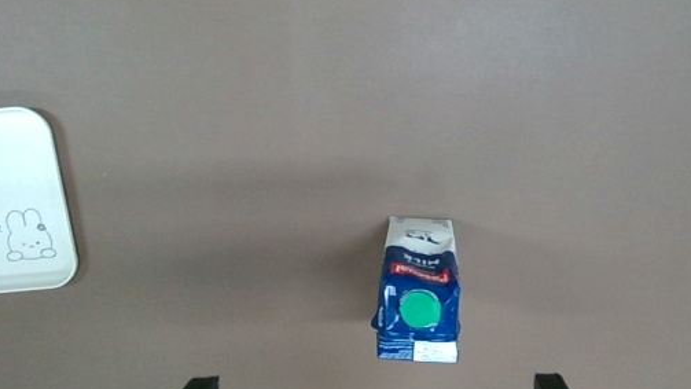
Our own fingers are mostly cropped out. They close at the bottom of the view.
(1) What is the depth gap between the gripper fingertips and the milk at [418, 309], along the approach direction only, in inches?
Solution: About 11.2 inches.
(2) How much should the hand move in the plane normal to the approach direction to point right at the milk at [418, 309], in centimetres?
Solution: Right by 1.8 centimetres, down by 7.6 centimetres.
